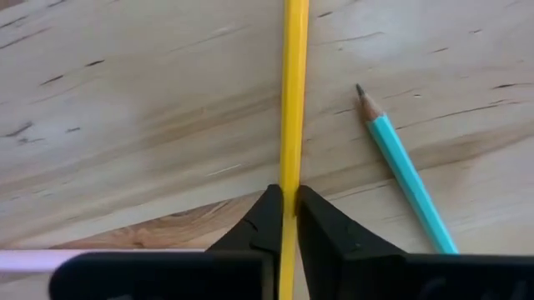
Pick the item nearer the photo's right edge: the teal pencil at pixel (408, 178) or the yellow pencil at pixel (292, 92)? -> the teal pencil
If the yellow pencil at pixel (292, 92) stays put and the teal pencil at pixel (408, 178) is nudged so they touch, which way is the teal pencil at pixel (408, 178) nudged, right or left, as the camera sees it? -> left
If you slide a card upward over the picture from the bottom, which of the teal pencil at pixel (408, 178) or the yellow pencil at pixel (292, 92) disappears sooner? -> the teal pencil
